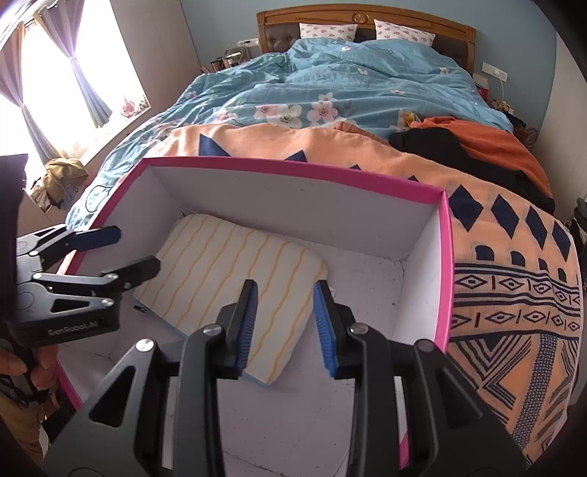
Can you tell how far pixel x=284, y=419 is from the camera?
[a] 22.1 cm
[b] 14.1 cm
[b] 14.1 cm
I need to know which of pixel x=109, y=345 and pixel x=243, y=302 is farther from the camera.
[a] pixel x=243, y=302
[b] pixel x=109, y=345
[b] pixel x=109, y=345
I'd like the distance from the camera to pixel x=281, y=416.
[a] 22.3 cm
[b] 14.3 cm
[b] 14.3 cm
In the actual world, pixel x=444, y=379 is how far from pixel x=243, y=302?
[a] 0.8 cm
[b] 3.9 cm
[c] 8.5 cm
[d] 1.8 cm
[c] 8.5 cm
